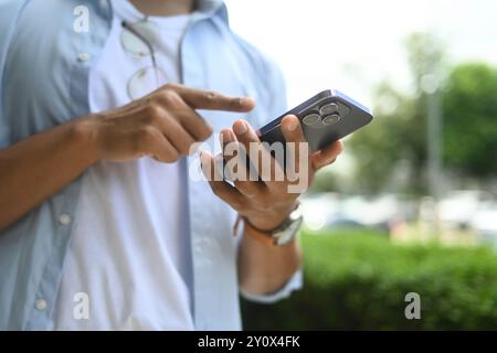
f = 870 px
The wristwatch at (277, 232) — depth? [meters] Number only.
1.014
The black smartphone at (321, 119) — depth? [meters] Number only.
0.844
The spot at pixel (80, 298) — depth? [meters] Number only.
0.919
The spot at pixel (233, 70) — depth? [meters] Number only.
1.022
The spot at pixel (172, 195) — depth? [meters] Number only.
0.973
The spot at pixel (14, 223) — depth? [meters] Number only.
0.925
